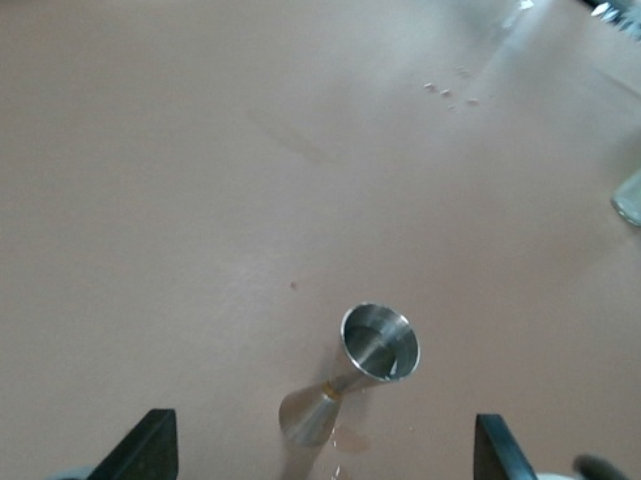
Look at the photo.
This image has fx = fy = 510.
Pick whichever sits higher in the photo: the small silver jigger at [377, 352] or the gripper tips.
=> the small silver jigger at [377, 352]
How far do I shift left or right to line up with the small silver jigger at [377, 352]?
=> 2.2 cm right
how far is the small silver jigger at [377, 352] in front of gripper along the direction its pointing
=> about 13.7 cm
